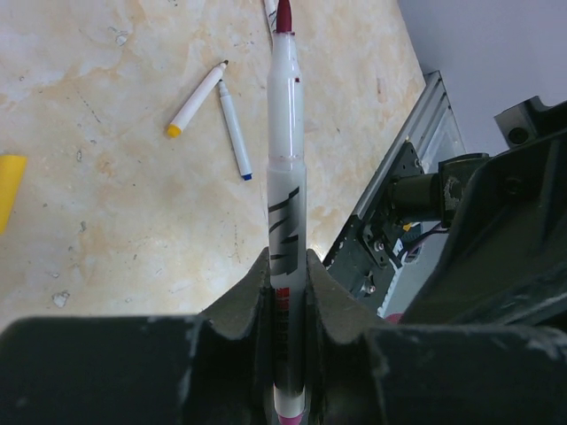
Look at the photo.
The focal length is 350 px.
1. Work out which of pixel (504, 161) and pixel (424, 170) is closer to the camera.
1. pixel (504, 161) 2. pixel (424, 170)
1. pixel (504, 161)
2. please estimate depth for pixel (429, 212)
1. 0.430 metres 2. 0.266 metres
1. 0.430 metres
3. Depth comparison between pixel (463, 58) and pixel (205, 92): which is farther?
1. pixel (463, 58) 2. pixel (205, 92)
1. pixel (463, 58)
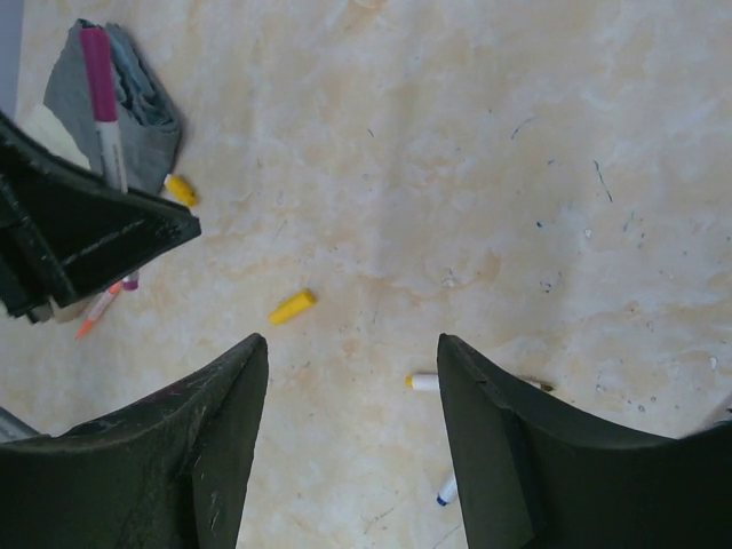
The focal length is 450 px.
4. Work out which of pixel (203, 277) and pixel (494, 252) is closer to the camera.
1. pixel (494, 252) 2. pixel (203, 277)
1. pixel (494, 252)
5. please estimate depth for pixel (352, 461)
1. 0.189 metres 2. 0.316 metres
2. 0.316 metres
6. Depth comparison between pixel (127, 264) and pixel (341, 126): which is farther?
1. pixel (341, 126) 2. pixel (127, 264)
1. pixel (341, 126)
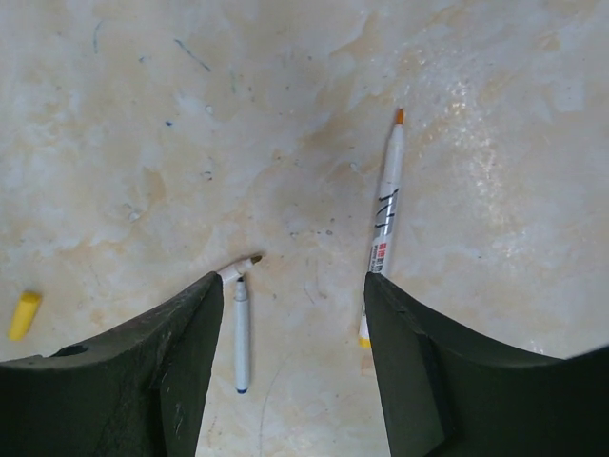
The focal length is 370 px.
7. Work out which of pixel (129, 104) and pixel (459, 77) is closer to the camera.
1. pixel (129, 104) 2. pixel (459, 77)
2. pixel (459, 77)
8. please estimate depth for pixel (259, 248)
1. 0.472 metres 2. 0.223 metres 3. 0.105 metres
2. 0.223 metres
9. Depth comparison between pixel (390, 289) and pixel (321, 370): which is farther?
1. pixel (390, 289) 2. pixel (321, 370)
2. pixel (321, 370)
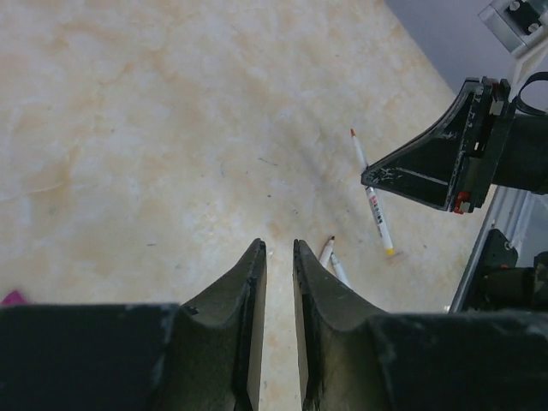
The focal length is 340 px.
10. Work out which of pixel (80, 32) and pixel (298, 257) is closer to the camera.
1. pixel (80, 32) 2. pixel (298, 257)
2. pixel (298, 257)
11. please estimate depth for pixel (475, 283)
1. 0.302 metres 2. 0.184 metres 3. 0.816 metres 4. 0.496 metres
4. 0.496 metres
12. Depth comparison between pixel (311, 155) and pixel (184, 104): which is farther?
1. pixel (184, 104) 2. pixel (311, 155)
2. pixel (311, 155)
